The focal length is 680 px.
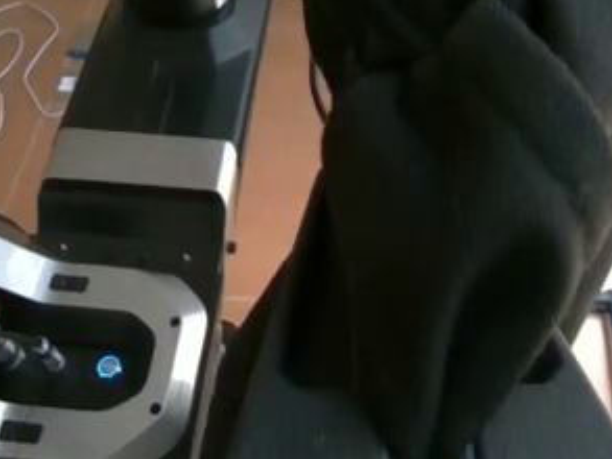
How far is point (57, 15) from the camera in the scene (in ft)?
6.194

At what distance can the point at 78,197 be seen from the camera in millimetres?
522

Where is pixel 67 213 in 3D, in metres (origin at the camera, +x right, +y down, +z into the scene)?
(-0.180, -0.012, 0.522)

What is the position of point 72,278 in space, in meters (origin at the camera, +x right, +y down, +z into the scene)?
(-0.165, 0.034, 0.487)

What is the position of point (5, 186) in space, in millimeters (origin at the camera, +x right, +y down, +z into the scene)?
(-692, -100, 1586)

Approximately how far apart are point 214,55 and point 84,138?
13.0cm

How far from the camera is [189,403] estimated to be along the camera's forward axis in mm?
454

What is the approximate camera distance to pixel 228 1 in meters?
0.595

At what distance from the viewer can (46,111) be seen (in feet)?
5.580

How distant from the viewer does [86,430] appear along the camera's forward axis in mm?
435

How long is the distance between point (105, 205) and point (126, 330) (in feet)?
0.341

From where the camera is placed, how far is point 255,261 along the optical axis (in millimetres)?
1394

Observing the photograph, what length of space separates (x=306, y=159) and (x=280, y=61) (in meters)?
0.326

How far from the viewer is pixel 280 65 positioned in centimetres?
168.8

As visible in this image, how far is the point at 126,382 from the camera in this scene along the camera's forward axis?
0.459 metres
